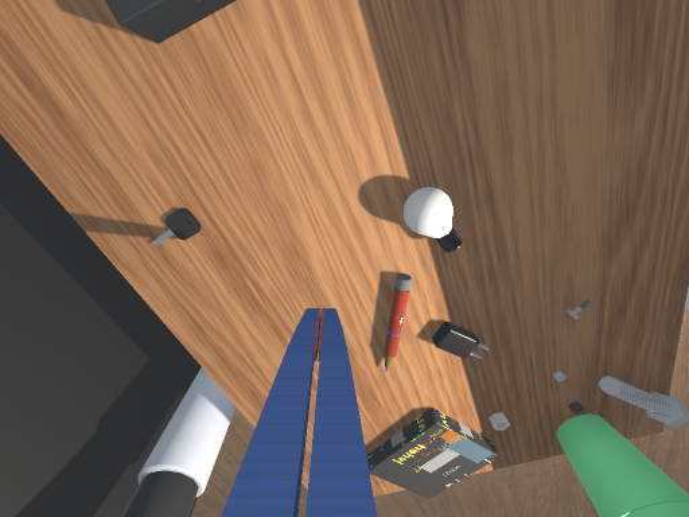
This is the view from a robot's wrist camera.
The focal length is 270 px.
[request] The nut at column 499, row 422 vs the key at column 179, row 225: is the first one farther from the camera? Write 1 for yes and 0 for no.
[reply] 1
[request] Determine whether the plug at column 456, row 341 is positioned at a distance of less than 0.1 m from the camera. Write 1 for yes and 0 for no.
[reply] 0
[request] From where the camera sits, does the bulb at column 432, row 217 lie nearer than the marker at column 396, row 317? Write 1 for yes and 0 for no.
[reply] 1
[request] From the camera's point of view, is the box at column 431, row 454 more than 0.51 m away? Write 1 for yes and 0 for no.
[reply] 0
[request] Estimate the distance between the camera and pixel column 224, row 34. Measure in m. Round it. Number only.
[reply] 0.18
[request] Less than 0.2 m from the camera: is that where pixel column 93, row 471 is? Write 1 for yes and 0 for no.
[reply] 0
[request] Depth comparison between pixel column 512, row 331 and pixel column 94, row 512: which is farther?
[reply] pixel column 94, row 512
